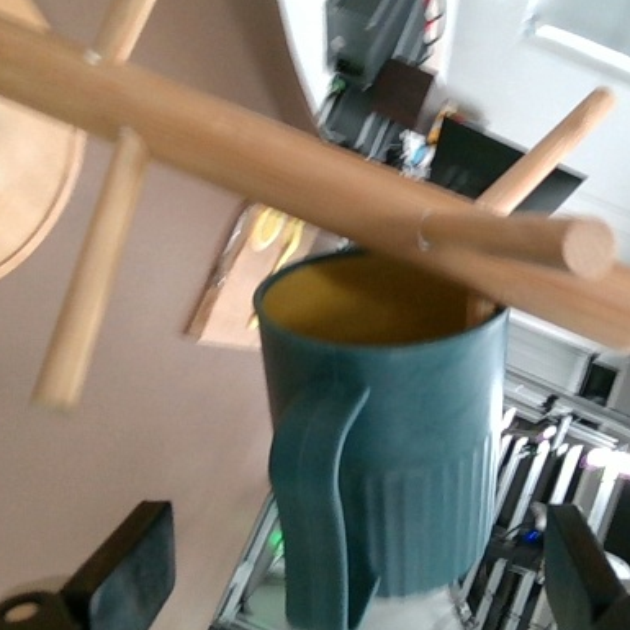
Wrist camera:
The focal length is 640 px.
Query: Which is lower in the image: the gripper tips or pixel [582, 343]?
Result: the gripper tips
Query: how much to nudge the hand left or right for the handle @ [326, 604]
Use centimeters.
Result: 1 to the left
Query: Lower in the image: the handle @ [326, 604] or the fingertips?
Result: the handle @ [326, 604]
